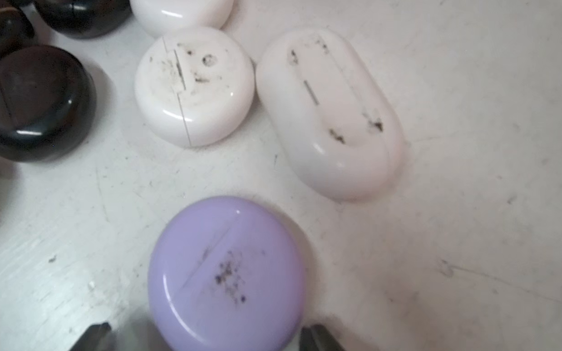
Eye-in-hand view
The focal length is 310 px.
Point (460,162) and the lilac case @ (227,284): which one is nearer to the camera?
the lilac case @ (227,284)
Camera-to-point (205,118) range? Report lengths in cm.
about 10.7 cm
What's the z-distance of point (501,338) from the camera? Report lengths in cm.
about 11.4 cm
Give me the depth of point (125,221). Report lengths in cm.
about 10.7 cm
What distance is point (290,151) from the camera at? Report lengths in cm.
about 10.9 cm
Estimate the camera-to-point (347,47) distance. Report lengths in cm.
about 12.0 cm
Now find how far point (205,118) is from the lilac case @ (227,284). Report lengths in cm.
about 5.4 cm
